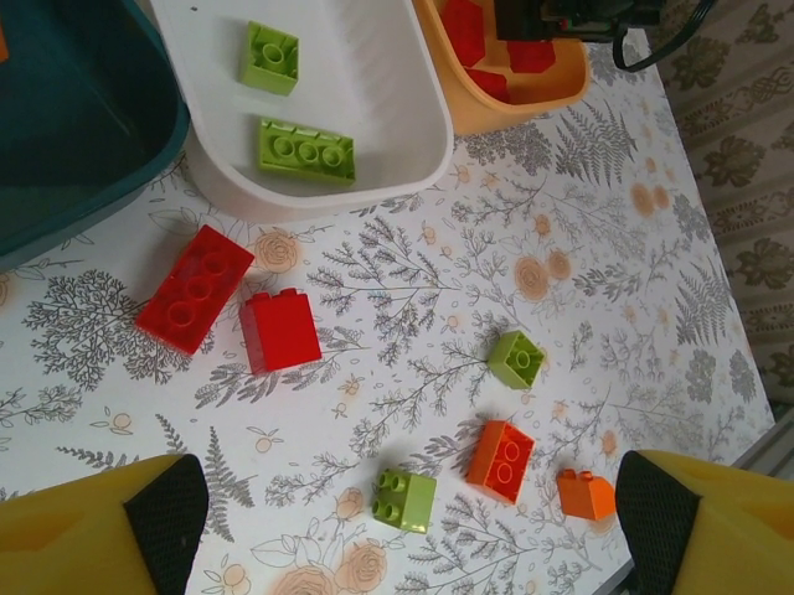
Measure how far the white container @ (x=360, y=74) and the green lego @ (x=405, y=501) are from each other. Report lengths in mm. Roughly 293 mm.
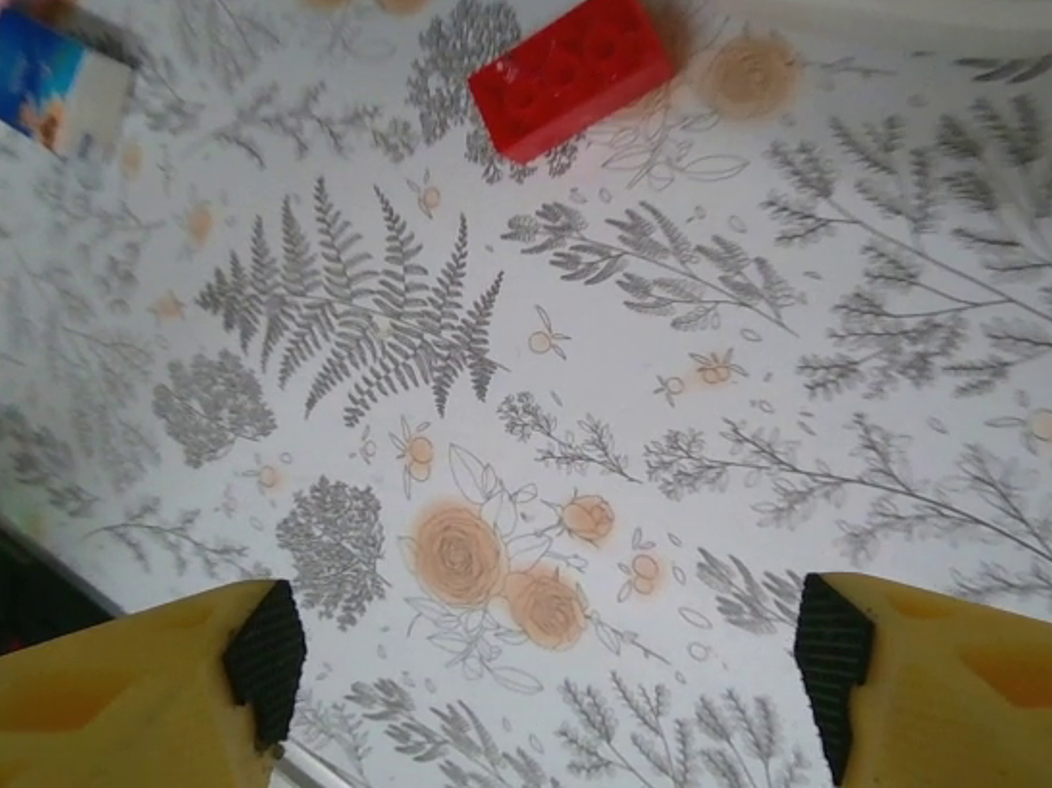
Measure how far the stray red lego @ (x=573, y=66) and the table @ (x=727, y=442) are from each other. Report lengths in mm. Roughly 135 mm.
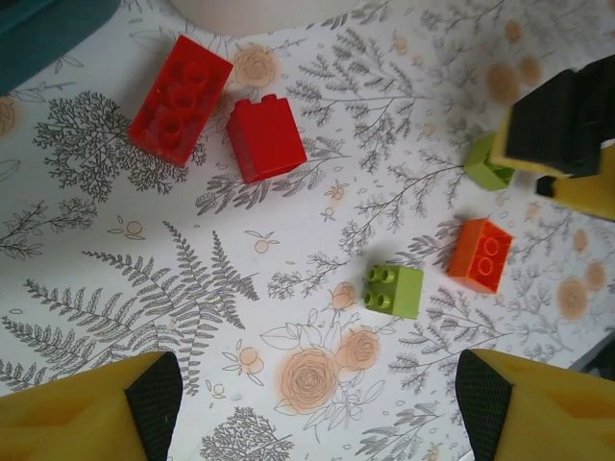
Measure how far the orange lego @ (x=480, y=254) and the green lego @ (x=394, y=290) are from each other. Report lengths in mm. Roughly 86 mm.
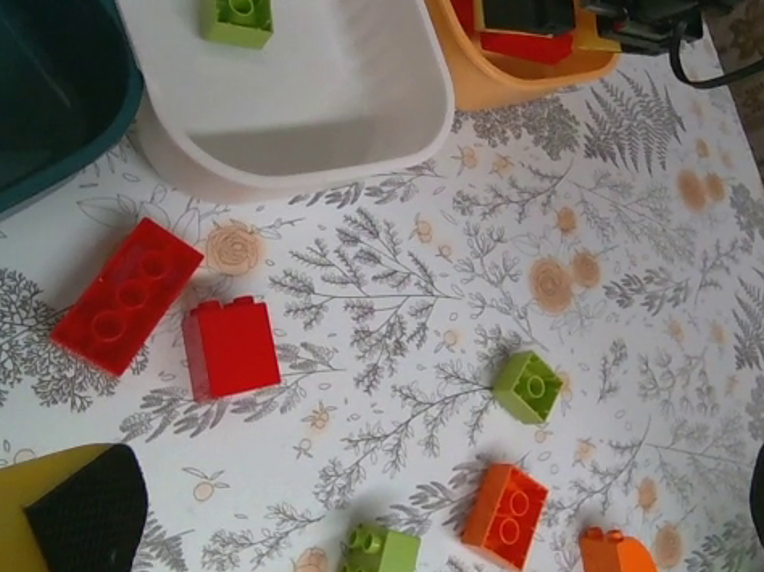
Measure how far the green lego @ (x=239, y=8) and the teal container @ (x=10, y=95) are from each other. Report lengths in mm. Roughly 119 mm.
